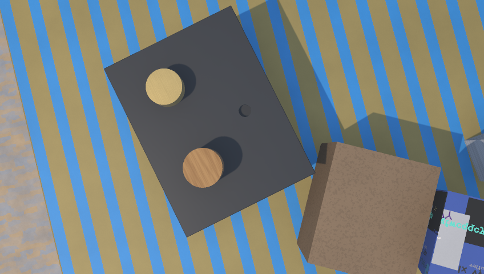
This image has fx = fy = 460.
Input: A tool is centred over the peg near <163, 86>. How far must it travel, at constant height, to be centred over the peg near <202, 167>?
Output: 7 cm
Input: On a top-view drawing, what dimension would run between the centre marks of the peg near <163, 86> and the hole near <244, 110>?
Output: 6 cm
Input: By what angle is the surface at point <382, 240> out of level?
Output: 0°
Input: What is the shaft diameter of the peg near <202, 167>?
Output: 3 cm
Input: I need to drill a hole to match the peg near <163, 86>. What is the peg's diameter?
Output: 3 cm
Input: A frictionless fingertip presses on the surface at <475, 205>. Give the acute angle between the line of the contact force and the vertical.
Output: 15°
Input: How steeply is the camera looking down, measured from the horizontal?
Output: 88°
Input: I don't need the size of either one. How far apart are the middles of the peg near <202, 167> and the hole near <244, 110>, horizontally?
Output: 6 cm
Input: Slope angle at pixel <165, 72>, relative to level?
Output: 0°
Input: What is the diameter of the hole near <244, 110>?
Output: 1 cm
